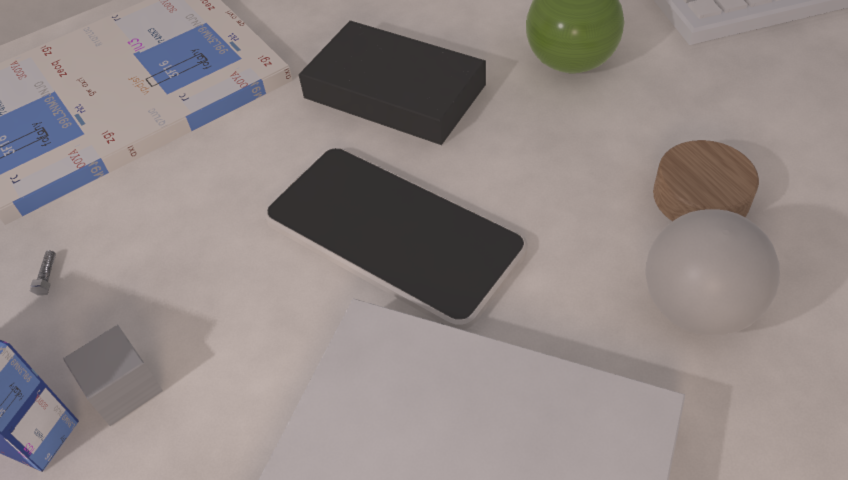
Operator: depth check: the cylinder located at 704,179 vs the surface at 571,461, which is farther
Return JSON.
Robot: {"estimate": "cylinder located at 704,179"}
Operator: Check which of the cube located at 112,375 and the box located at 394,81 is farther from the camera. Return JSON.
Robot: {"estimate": "box"}
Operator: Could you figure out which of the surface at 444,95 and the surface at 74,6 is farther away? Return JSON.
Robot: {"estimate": "surface at 74,6"}
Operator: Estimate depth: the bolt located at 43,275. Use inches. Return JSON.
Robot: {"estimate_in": 17.4}
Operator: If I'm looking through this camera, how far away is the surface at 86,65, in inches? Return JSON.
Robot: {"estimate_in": 21.6}
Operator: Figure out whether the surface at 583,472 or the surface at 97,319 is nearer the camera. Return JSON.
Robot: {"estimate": "surface at 583,472"}
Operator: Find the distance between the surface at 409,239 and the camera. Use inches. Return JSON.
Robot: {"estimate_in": 17.4}
